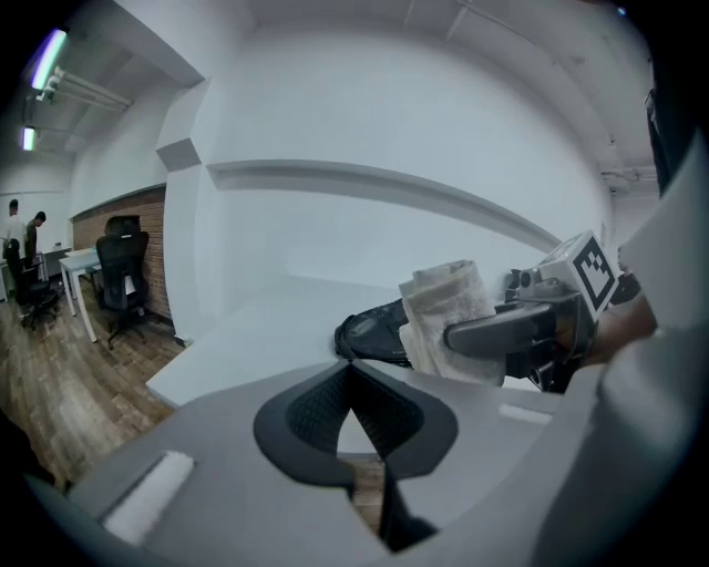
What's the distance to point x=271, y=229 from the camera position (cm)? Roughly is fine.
107
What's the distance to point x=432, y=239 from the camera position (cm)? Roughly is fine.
112
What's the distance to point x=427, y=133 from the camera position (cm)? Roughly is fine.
80
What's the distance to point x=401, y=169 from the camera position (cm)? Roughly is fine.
85
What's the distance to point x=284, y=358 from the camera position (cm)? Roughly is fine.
39
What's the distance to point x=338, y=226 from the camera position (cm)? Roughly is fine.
108
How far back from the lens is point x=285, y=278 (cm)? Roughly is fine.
107
